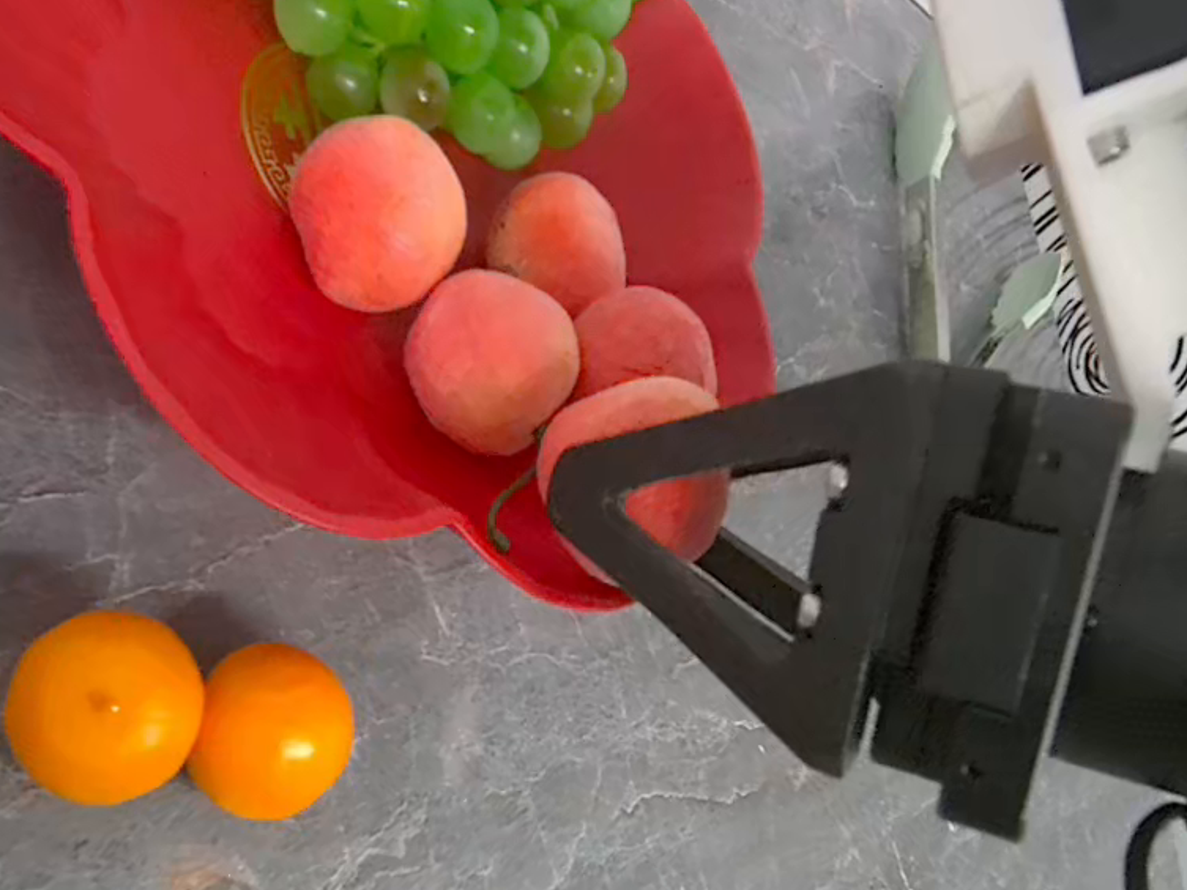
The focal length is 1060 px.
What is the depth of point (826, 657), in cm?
18.1
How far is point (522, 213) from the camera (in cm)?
28.6
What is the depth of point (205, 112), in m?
0.252
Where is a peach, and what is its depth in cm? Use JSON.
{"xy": [380, 210], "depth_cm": 24.0}
